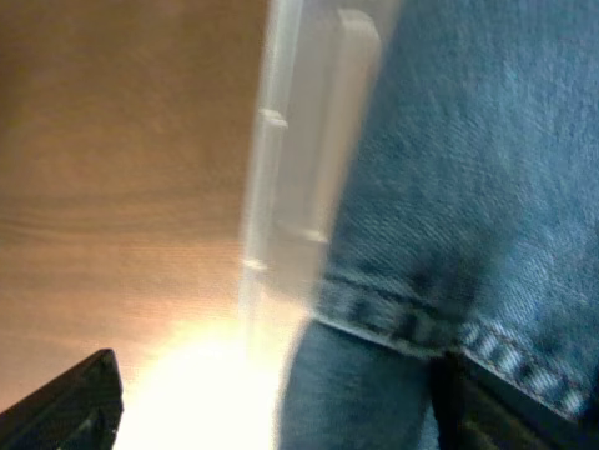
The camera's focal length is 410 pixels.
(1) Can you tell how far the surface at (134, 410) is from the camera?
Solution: 14.3 inches, roughly.
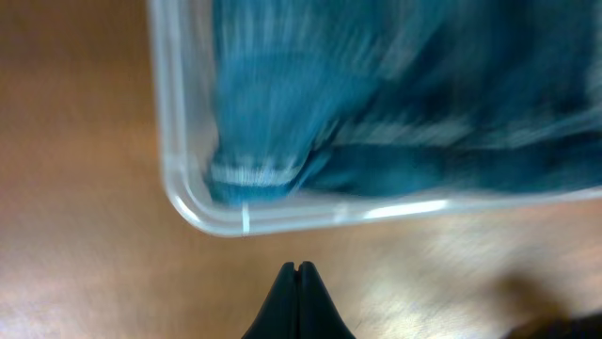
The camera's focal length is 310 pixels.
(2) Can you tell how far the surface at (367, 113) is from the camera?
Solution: 5.5 inches, roughly.
